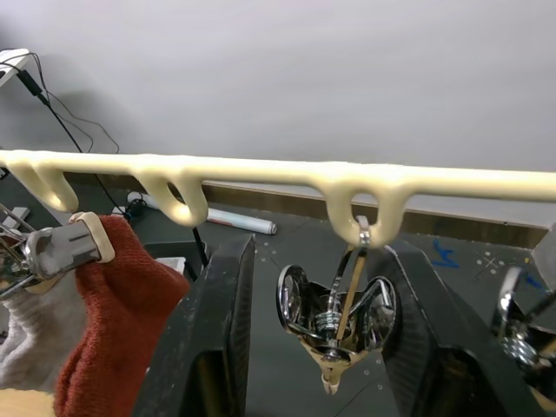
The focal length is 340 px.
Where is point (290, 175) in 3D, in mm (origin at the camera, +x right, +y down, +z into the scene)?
(3, -9, 87)

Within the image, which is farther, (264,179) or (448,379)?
(264,179)

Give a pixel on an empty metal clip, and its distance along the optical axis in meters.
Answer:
(338, 317), 0.093 meters

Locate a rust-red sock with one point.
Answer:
(117, 330)

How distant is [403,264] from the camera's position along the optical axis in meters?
0.077

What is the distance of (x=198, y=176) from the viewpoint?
91mm

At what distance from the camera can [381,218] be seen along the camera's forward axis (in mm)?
81

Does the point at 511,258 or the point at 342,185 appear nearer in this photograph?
the point at 342,185

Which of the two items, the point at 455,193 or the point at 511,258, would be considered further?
the point at 511,258

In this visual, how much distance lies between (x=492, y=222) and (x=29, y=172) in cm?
106.2

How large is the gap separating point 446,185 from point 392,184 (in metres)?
0.012

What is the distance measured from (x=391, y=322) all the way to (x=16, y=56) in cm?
114.8

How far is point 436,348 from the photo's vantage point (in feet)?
0.198

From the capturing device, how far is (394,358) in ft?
0.249

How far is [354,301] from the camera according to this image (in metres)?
0.090

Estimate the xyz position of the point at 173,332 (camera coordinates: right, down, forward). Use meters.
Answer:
(-0.020, 0.023, 0.063)

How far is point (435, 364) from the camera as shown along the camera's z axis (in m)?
0.062

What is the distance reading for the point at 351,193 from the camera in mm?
78

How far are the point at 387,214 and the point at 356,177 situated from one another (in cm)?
1.2
